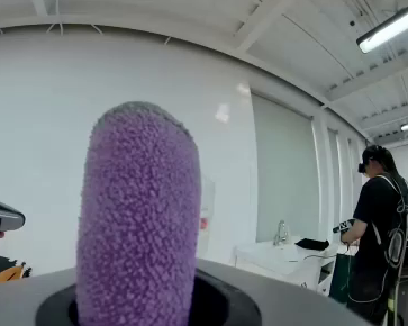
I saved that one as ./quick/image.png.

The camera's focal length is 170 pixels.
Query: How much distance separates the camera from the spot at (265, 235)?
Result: 1.8 meters
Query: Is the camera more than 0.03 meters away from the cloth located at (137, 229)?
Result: yes
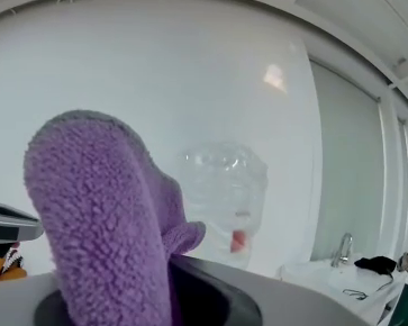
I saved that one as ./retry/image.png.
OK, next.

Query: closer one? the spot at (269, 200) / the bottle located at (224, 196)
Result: the bottle located at (224, 196)
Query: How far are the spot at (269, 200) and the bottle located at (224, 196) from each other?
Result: 0.7 meters
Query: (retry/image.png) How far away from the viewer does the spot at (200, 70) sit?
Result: 1.0 meters
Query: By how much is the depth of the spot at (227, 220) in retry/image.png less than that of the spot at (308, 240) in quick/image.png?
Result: 1.3 meters
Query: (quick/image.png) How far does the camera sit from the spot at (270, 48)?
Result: 1.8 meters
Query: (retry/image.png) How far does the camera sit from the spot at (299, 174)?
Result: 1.1 meters
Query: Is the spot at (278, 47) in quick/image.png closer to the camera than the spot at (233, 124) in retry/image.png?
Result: no
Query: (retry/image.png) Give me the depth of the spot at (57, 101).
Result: 0.7 meters
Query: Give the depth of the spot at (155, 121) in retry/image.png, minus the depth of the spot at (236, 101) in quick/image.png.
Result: -0.9 meters
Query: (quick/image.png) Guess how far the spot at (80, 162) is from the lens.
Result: 1.0 meters
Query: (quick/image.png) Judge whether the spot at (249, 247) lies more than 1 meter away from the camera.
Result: yes
